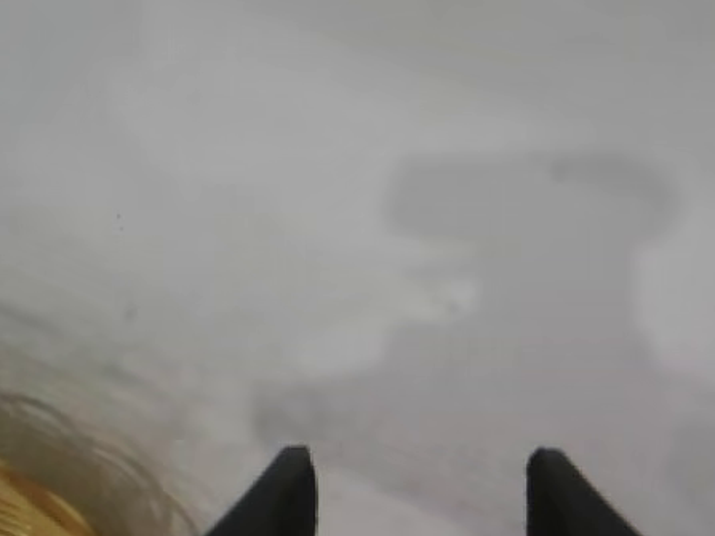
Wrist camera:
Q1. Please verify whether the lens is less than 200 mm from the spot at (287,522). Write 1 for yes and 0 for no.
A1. 1

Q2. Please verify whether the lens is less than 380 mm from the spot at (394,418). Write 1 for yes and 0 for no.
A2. 1

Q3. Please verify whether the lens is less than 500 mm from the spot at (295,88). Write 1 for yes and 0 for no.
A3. 1

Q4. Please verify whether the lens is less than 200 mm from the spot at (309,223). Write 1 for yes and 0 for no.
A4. 0

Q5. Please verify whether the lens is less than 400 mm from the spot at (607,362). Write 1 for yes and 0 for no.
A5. 1

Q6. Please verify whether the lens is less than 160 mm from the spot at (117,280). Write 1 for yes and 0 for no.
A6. 0

